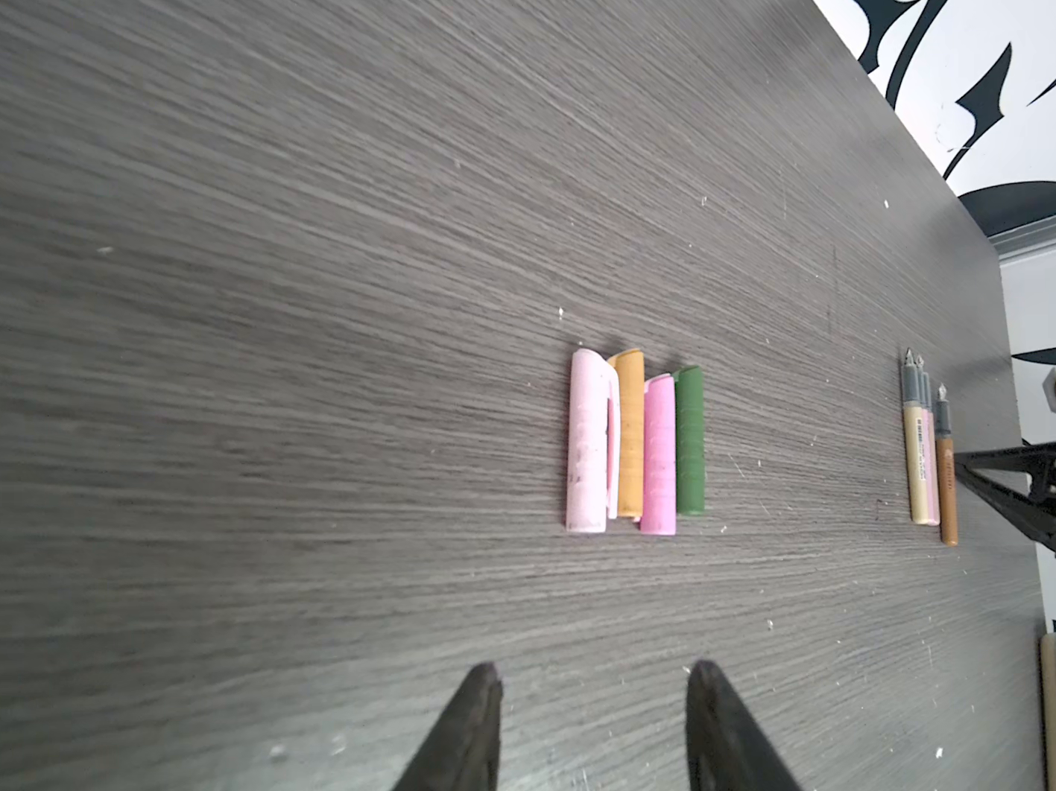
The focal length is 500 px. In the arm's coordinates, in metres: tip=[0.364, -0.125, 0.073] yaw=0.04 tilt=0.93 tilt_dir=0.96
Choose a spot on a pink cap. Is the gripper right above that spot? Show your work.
Pink cap: at (595, 402)
Where the gripper would land: (447, 644)
Offset right in the image ≈ 0.043 m
Offset up in the image ≈ 0.069 m
Image right, in the arm's axes = (cos(yaw), sin(yaw)) = (cos(0.04), sin(0.04)) = (0.999, 0.040)
Image up, in the arm's axes = (-sin(yaw), cos(yaw)) = (-0.040, 0.999)
Move = offset right * image right + offset up * image up = 0.043 * (0.999, 0.040) + 0.069 * (-0.040, 0.999) = (0.040, 0.071) m
Target = tip + move = (0.364, -0.125) + (0.040, 0.071) = (0.404, -0.054) m
Length of the move = sqrt(0.040^2 + 0.071^2) = 0.081 m
Lined up (within 0.02 m)? 0.081 >= 0.02, so no
